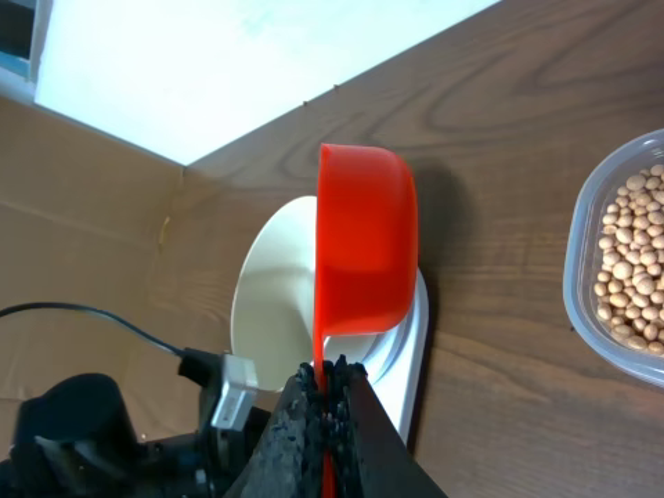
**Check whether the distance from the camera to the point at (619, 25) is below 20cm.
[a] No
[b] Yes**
[a]

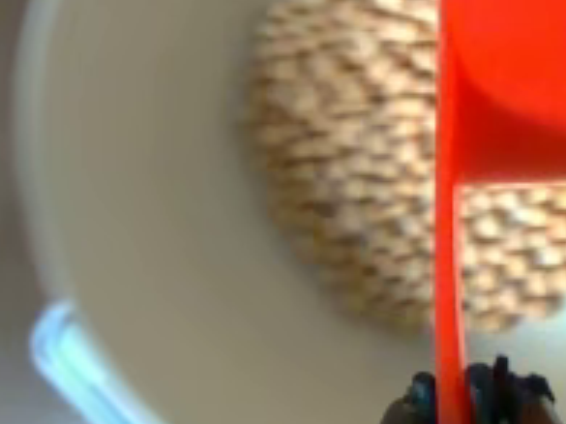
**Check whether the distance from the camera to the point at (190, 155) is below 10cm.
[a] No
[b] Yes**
[a]

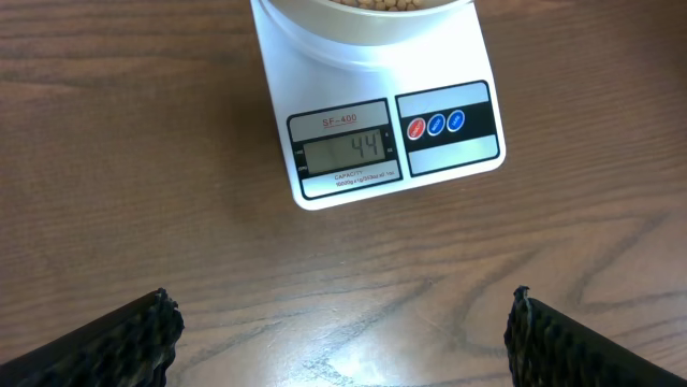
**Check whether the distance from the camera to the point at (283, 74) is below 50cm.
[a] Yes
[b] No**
[a]

